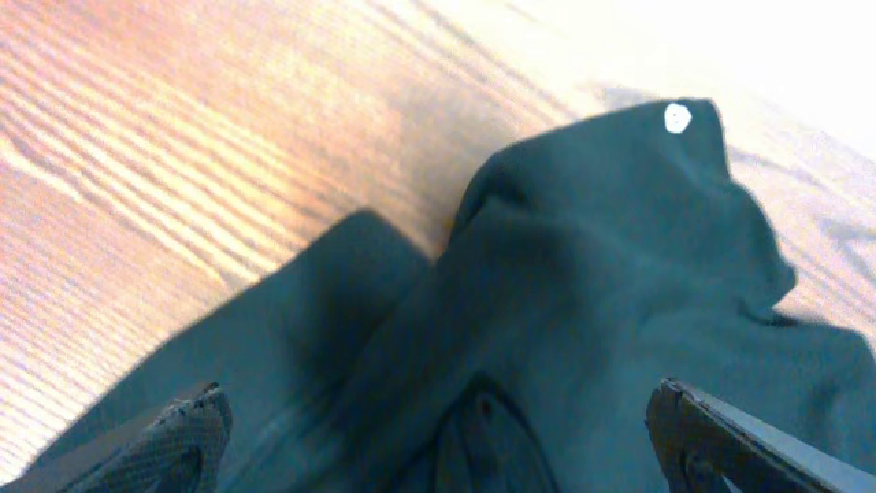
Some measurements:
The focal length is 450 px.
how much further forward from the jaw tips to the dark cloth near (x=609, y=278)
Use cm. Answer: approximately 15.4 cm
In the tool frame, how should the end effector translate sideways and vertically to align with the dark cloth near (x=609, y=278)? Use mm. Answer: right: 99 mm, down: 59 mm
